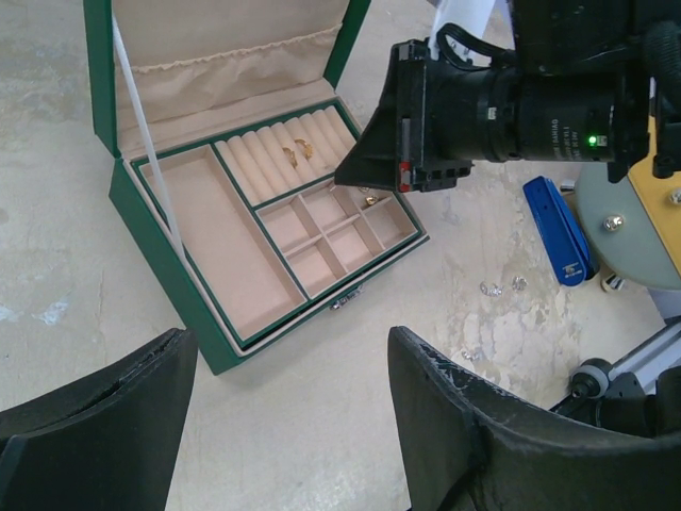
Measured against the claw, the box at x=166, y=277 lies left.
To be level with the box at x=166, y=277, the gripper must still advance 0.144 metres.
